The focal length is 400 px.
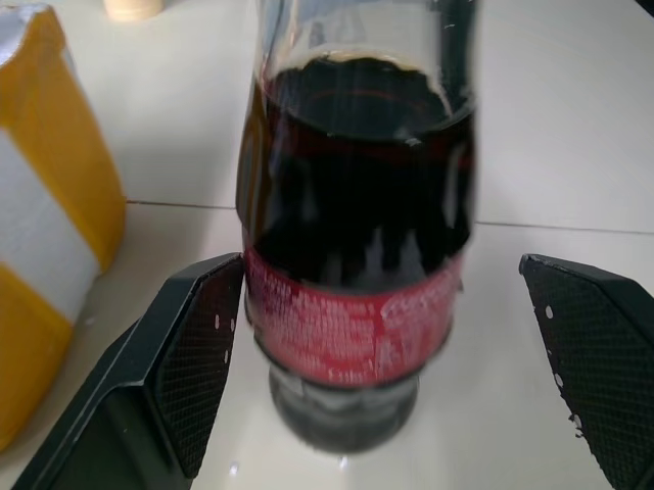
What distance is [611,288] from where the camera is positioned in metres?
0.073

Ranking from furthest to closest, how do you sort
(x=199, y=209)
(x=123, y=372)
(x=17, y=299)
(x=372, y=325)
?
(x=199, y=209)
(x=17, y=299)
(x=372, y=325)
(x=123, y=372)

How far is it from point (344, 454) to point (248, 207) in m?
0.107

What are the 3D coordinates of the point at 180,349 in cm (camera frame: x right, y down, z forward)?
(-2.3, 1.7, 6.5)

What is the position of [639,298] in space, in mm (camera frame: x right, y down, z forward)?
(56, 10, 70)

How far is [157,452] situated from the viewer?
6.1 cm

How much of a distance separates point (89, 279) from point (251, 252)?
12.8 centimetres

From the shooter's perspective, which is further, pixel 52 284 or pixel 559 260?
pixel 52 284

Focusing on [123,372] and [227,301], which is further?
[227,301]

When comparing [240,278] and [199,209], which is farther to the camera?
[199,209]

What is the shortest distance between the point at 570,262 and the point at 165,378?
86 mm

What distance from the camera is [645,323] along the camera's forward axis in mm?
65

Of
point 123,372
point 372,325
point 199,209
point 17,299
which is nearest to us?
point 123,372

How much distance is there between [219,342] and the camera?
7.9 cm

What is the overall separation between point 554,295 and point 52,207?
0.163 meters

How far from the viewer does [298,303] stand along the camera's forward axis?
8.4cm

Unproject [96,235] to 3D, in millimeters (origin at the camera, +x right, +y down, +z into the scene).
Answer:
(-101, -4, 180)

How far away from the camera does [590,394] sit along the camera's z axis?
0.074 m

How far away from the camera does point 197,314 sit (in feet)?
0.232

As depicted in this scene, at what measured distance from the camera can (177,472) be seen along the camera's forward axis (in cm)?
6.5

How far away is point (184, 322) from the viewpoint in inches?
2.62

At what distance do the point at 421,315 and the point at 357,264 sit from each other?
0.077 feet

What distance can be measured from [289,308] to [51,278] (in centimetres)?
11.3
